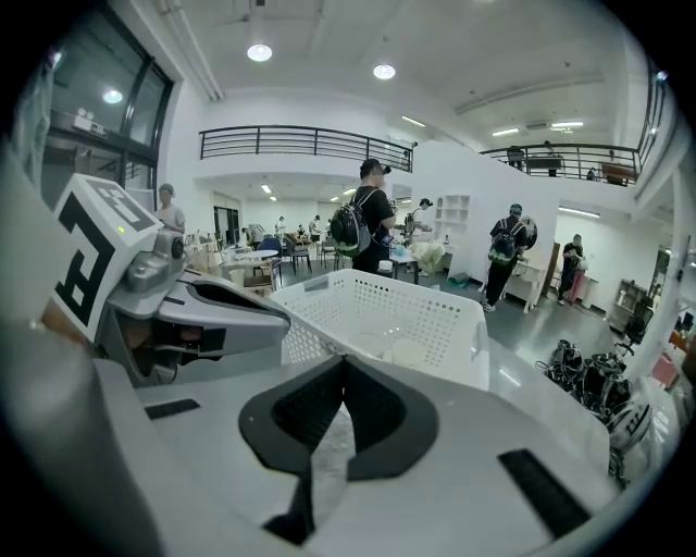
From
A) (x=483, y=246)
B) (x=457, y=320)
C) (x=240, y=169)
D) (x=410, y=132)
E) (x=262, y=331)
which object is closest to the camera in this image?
(x=262, y=331)

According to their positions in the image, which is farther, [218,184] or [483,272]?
[218,184]

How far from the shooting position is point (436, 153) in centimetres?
334.8

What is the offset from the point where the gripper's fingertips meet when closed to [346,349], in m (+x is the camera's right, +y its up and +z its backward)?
(0.004, -0.037, -0.086)

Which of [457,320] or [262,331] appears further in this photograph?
[457,320]

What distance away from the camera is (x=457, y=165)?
2.94 meters

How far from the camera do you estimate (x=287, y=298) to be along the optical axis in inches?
12.87

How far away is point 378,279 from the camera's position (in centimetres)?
42.3

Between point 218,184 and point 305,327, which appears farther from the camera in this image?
point 218,184

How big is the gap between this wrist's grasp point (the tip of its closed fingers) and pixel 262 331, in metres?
0.06

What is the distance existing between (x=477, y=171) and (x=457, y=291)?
101.78 inches

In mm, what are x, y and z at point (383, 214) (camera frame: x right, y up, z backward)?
(276, 490, -1238)

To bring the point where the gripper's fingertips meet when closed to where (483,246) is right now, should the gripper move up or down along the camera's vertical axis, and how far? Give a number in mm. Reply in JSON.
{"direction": "up", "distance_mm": 672}

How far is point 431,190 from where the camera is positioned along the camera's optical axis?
3.70 meters

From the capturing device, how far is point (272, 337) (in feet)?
0.41

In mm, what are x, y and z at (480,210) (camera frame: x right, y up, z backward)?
(2707, 1364, -2711)

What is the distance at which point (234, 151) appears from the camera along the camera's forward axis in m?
3.04

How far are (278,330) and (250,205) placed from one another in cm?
650.3

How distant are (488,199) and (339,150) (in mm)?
3822

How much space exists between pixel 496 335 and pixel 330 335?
2322mm

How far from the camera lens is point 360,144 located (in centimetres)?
390.2

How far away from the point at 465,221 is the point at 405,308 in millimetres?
3737

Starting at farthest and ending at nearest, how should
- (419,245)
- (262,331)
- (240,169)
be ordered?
1. (240,169)
2. (419,245)
3. (262,331)

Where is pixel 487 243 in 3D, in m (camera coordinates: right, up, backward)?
(2.791, 0.675, -2.680)

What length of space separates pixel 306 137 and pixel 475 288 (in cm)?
538.9

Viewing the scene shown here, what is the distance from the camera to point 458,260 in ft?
10.18

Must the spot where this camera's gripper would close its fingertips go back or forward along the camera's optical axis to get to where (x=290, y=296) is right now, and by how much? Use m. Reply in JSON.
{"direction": "forward", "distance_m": 0.227}
